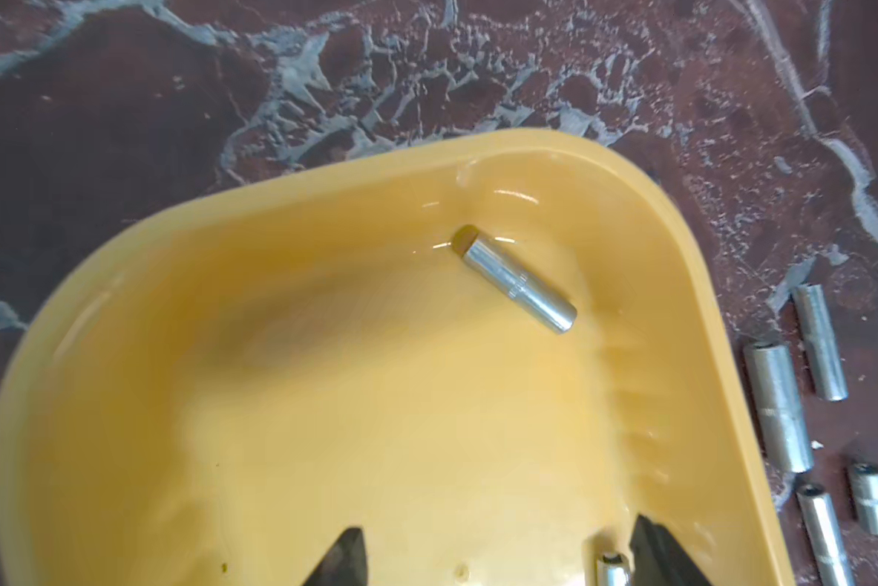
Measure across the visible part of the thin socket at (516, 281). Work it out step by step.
True size ~ 5.3 cm
Endpoints: (455, 234), (572, 325)
Apparent size = sqrt((572 - 455)**2 + (325 - 234)**2) = 148 px
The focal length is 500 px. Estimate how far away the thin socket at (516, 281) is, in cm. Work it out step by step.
Depth = focal length * true size / apparent size = 500 * 5.3 / 148 = 17.9 cm
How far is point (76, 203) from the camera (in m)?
0.16
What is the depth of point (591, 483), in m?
0.19
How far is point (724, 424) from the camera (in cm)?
13.8
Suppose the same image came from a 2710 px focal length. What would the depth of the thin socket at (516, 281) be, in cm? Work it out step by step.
Depth = focal length * true size / apparent size = 2710 * 5.3 / 148 = 97.0 cm
